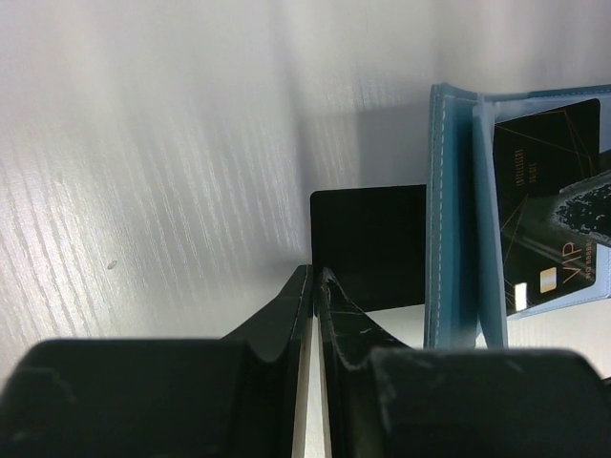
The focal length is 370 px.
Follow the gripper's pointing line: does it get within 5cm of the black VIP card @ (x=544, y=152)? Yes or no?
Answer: No.
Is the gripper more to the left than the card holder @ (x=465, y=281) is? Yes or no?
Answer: Yes.
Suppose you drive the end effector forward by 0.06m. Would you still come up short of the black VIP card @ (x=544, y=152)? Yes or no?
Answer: No.
